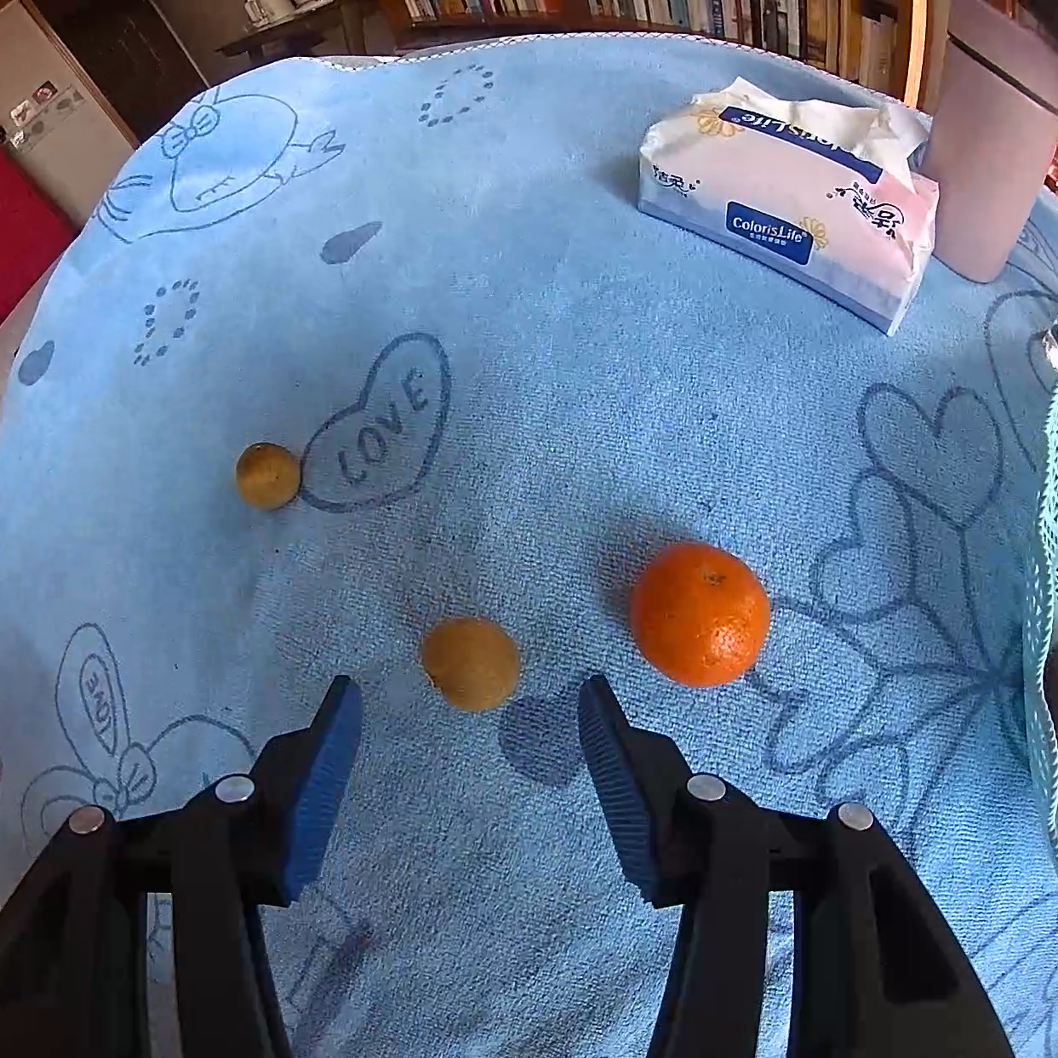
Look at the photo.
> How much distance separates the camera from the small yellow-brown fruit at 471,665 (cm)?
The small yellow-brown fruit at 471,665 sits about 13.9 cm away.
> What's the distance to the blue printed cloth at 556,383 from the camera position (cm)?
Maybe 18.1 cm.
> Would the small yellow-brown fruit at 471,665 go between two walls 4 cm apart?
yes
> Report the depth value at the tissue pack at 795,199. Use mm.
I'd say 132 mm.
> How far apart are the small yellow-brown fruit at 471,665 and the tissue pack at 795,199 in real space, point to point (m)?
Roughly 0.205 m.
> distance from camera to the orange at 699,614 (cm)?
Estimated at 12.0 cm.
